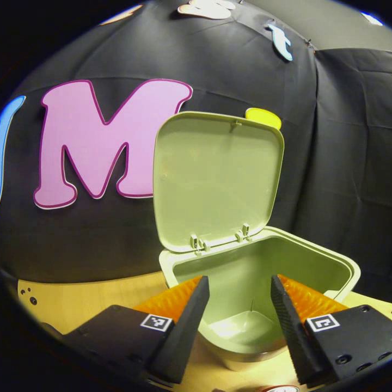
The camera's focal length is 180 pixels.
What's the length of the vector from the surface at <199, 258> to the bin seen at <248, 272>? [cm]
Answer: About 12.7 centimeters.
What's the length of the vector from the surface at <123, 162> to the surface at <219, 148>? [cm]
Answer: About 22.5 centimeters.
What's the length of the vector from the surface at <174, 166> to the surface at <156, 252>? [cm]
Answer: About 33.7 centimeters.
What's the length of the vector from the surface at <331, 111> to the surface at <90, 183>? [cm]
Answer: About 90.8 centimeters.
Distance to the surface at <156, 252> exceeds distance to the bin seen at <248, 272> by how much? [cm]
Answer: About 15.6 centimeters.
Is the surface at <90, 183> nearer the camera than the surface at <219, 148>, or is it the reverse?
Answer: The surface at <219, 148>.
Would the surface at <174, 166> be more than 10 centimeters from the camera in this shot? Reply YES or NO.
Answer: YES.
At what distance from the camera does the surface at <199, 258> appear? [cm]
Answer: About 23.6 centimeters.
